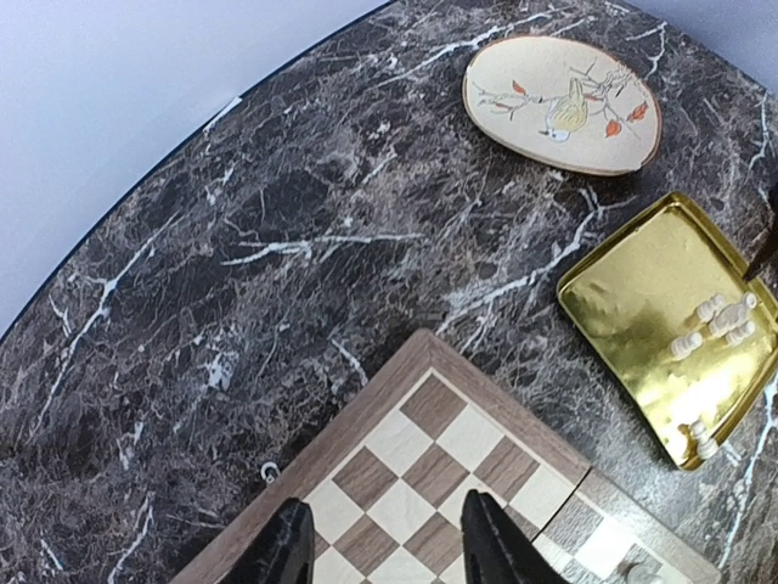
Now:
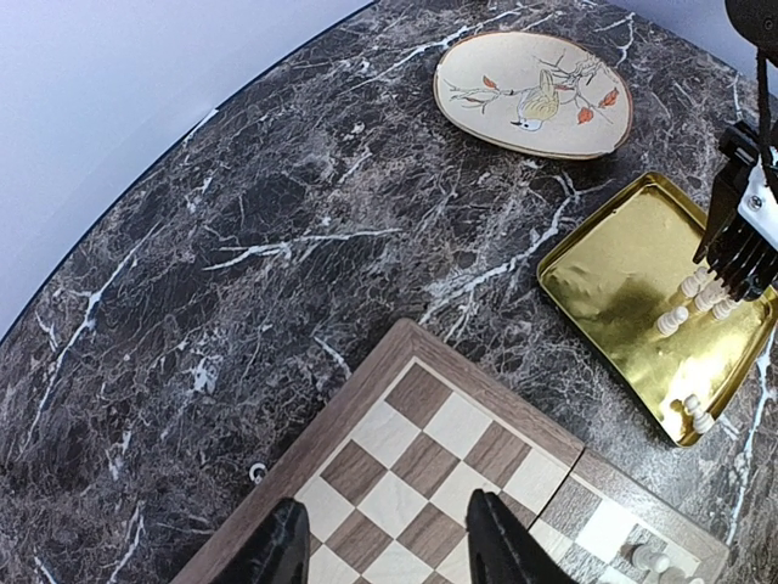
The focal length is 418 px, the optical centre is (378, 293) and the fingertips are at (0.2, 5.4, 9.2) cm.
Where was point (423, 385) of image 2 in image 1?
[438, 396]
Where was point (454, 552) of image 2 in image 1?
[457, 561]
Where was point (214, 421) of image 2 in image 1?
[227, 418]
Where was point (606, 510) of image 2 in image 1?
[606, 529]
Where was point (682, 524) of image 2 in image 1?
[678, 547]
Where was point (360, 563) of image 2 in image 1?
[366, 567]
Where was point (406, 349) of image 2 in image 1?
[424, 360]
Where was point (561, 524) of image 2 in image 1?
[562, 540]
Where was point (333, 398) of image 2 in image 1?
[349, 404]
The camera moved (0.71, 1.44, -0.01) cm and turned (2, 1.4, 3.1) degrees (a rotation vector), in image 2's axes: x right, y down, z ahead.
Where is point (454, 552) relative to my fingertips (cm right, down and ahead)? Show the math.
Match in image 1: (457, 561)
Lens distortion: too large to triangulate
Estimated depth ≈ 20.5 cm
Right of the camera ≈ 4.3 cm
Down from the camera ≈ 14.8 cm
Offset = (right, down, depth) - fingertips = (4.3, 14.8, 20.5) - (0.2, 5.4, 9.2) = (4.1, 9.4, 11.3) cm
Between the fingers? no
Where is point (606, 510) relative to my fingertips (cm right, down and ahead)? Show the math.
Match in image 1: (606, 529)
Lens distortion: too large to triangulate
Estimated depth ≈ 19.9 cm
Right of the camera ≈ 13.5 cm
Down from the camera ≈ 12.9 cm
Offset = (right, down, depth) - fingertips = (13.5, 12.9, 19.9) - (0.2, 5.4, 9.2) = (13.3, 7.5, 10.7) cm
Between the fingers? no
